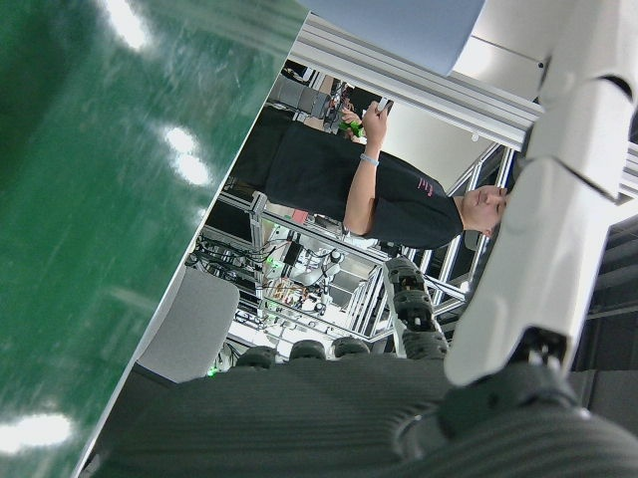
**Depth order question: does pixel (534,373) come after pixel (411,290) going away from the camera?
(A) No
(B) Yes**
A

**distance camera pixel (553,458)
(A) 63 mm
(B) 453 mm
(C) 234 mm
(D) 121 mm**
A

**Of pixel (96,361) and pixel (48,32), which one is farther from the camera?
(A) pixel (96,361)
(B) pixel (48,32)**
A

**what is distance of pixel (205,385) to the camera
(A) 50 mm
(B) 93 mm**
B

